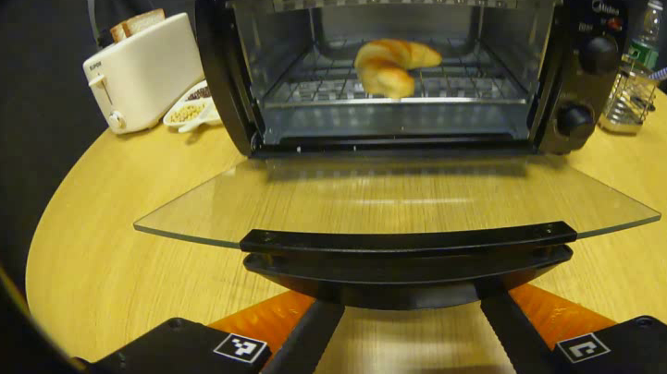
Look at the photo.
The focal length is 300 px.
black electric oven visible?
yes
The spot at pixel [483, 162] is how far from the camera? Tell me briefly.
249 millimeters.
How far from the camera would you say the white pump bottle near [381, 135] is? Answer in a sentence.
There isn't a white pump bottle in this view.
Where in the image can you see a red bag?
This image doesn't seem to have a red bag in it.
